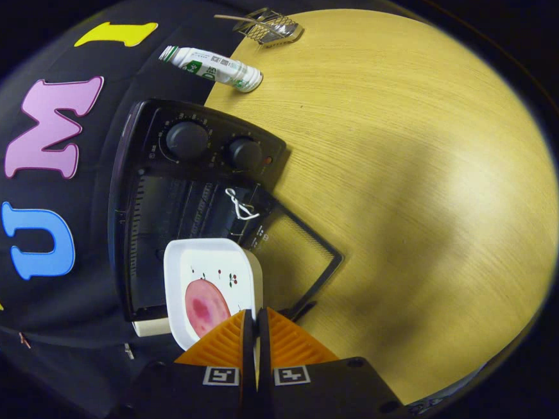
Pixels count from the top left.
Operator: Work out how much farther the point at (103, 283) lies from the camera than the point at (203, 357) does. (in mm) Reply in plain English.
Robot: Around 498 millimetres, I think.
Operator: How far does the camera sit from the wooden table at (407, 199)? (in mm) Reply in plain English.
Robot: Roughly 178 millimetres.
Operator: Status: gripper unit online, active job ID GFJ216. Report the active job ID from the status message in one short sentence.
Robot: The active job ID is GFJ216.
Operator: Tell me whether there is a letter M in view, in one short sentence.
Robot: Yes, there is a letter M on the dark cloth.
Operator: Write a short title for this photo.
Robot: Gripper Holding a White Container
Operator: Looking at this photo, what's the depth of the point at (433, 261)? (in mm) Reply in plain English.
Robot: Around 154 millimetres.
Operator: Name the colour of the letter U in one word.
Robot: Blue
